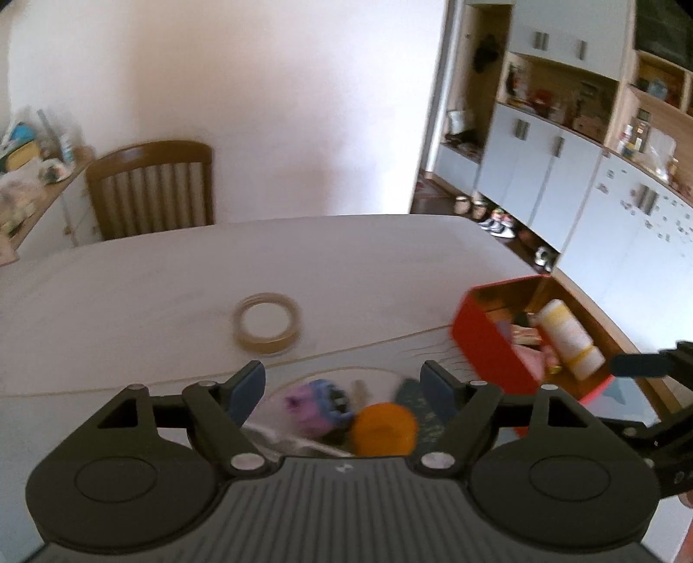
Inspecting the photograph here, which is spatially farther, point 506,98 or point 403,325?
point 506,98

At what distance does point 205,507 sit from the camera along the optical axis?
0.140ft

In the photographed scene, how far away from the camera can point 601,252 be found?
1.49m

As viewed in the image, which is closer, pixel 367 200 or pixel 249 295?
pixel 249 295

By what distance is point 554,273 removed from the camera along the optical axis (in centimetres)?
187.6

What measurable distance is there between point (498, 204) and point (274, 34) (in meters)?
2.08

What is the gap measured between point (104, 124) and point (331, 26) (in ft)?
2.69

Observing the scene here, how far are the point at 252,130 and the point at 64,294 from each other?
0.84 metres

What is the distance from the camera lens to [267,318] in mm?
342

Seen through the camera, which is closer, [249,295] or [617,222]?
[249,295]

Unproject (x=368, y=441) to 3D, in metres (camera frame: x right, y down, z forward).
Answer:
(0.019, 0.113, 0.223)

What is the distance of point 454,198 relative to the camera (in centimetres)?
271.3

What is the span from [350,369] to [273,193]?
97.8cm

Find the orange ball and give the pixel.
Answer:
[383,429]

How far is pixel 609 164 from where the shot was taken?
4.300 feet

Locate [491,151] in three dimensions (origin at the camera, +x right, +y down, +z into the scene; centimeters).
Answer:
(116.7, -108.5, 220.4)

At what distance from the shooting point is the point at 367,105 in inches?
41.55

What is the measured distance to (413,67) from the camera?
99.9cm
